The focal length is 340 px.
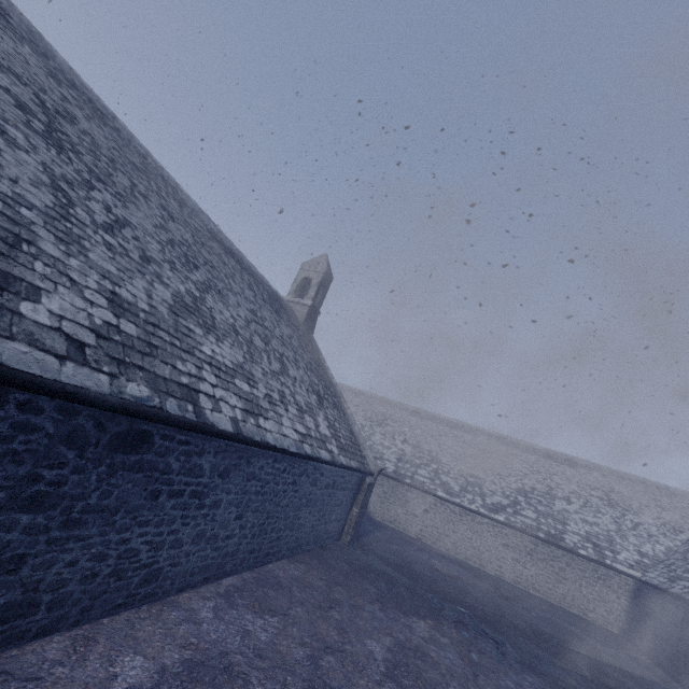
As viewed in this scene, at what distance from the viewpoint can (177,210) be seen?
9969mm

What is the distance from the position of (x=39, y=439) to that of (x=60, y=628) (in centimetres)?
266

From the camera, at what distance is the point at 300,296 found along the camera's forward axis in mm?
19922

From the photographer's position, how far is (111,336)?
15.1ft

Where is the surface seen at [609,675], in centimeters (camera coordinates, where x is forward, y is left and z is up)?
(1074, -827, -1032)

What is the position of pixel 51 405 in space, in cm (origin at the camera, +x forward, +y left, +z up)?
(367, 313, -65)

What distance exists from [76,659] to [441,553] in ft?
65.1

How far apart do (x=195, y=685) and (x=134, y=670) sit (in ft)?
2.53

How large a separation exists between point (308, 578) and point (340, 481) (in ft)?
12.1

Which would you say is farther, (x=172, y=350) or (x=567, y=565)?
(x=567, y=565)

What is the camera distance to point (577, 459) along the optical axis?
2586cm

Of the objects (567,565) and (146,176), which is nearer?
(146,176)

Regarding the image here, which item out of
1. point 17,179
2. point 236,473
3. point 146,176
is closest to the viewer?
point 17,179

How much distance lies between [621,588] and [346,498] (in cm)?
1636

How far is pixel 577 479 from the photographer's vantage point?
2403 cm

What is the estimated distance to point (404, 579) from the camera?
1212cm

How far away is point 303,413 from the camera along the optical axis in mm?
10516

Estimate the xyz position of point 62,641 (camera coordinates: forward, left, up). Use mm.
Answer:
(4219, 3448, -3632)

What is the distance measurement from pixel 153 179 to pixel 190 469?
828cm

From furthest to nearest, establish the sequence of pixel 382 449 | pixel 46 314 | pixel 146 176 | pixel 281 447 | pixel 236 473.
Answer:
pixel 382 449
pixel 146 176
pixel 281 447
pixel 236 473
pixel 46 314

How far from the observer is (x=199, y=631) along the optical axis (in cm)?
536

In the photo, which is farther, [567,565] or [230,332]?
[567,565]

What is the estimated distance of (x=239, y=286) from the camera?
37.2 feet
